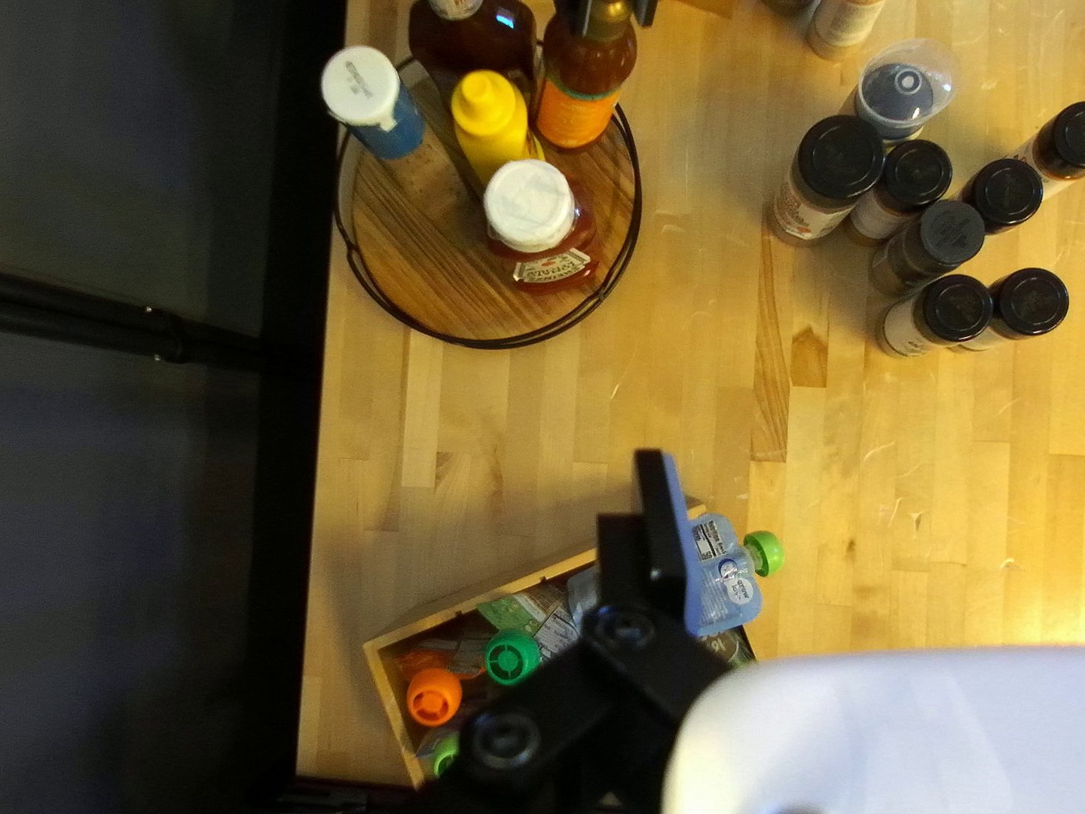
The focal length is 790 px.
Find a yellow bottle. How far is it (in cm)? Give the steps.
Position in the image: (488, 102)
Endpoints: (457, 137), (526, 107)
Apparent size = sqrt((526 - 457)^2 + (137 - 107)^2) = 75 px
Actual size: about 4.8 cm
Depth = focal length * actual size / apparent size = 790 * 4.8 / 75 = 50.6 cm
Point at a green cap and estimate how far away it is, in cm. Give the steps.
Position in the image: (513, 654)
Endpoints: (491, 676), (531, 636)
Apparent size = sqrt((531 - 491)^2 + (676 - 636)^2) = 57 px
Actual size: about 3.3 cm
Depth = focal length * actual size / apparent size = 790 * 3.3 / 57 = 45.7 cm
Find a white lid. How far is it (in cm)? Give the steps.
Position in the image: (528, 191)
Endpoints: (521, 159), (537, 251)
Apparent size = sqrt((537 - 521)^2 + (251 - 159)^2) = 93 px
Actual size: about 5.5 cm
Depth = focal length * actual size / apparent size = 790 * 5.5 / 93 = 46.7 cm
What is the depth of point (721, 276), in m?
0.636
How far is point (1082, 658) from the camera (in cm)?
8.0
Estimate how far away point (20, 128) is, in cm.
55.3
